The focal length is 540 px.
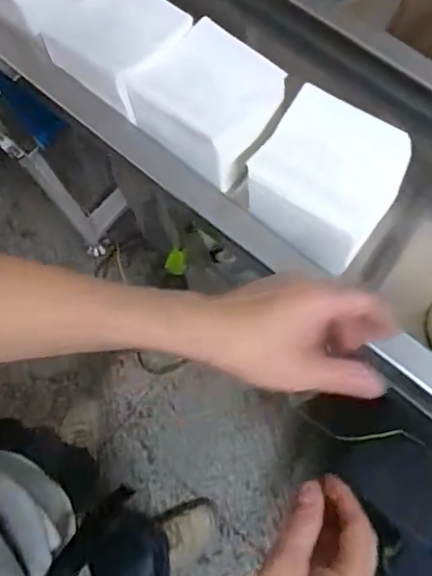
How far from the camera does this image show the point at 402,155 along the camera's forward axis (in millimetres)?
494

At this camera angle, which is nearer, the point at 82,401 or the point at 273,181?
the point at 273,181

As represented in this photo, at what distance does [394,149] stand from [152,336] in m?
0.290

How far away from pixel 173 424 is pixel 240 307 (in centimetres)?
111.1

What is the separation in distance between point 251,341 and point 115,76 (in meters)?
0.308

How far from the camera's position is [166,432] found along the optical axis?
4.723 ft

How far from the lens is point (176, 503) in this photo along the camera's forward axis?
144.1 centimetres

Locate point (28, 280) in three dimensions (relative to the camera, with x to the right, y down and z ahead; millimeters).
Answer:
(-126, -11, 385)

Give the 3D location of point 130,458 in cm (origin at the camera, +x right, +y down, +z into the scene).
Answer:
(-19.9, 38.5, 145.8)

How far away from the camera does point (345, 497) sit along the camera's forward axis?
446 mm

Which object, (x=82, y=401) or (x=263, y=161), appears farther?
(x=82, y=401)

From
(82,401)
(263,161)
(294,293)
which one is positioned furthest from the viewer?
(82,401)

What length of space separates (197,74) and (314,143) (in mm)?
134

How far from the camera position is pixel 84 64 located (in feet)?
1.754

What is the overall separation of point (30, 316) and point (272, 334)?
0.162 m

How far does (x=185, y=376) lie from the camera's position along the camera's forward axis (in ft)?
4.762

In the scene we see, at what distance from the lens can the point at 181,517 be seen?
4.415 ft

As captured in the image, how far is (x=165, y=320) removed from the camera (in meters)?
0.376

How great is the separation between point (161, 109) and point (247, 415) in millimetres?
1040

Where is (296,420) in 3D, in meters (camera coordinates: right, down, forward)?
(0.206, 0.300, 1.411)

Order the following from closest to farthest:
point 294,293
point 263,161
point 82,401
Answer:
point 294,293, point 263,161, point 82,401

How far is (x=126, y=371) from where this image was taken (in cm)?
146.5
